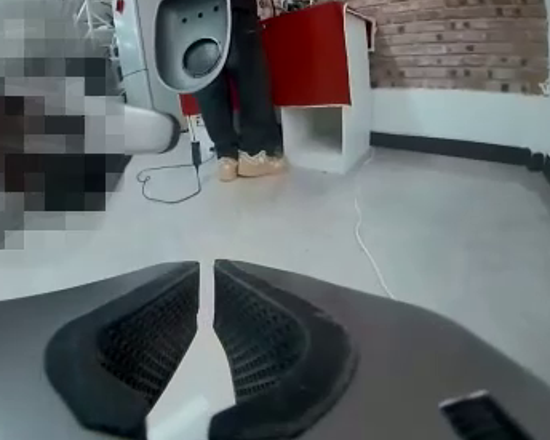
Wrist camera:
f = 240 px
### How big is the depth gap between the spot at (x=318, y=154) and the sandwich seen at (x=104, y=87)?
There isn't a sandwich in this view.

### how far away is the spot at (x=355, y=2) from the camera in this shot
~110.0 cm

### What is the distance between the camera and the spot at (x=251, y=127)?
~106.3 cm

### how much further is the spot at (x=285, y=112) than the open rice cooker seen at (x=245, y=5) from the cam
I can't tell, because I don't see any open rice cooker.

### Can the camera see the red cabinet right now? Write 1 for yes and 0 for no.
1

